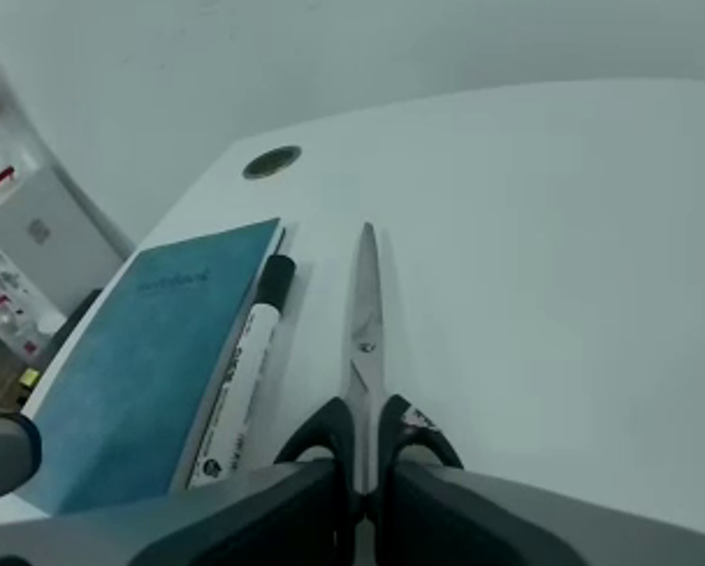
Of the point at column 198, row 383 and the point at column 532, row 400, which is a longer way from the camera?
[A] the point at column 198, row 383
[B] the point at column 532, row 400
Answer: [A] the point at column 198, row 383
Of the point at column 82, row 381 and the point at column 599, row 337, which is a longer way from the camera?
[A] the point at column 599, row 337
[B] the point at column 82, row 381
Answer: [B] the point at column 82, row 381
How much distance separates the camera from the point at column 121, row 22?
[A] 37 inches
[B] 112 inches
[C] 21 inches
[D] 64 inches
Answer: [C] 21 inches
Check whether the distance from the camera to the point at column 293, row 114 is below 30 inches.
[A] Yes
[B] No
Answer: [A] Yes
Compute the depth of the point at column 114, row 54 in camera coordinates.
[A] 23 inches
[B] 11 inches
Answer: [A] 23 inches
